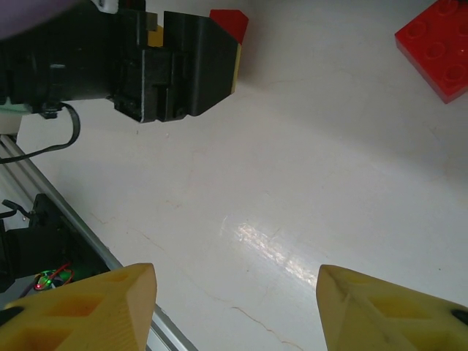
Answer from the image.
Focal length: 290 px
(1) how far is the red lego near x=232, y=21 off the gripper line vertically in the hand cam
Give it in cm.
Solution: 8.0 cm up
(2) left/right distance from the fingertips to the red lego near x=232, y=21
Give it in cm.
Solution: 0.3 cm to the left
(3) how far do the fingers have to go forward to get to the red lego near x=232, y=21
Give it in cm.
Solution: 19.9 cm
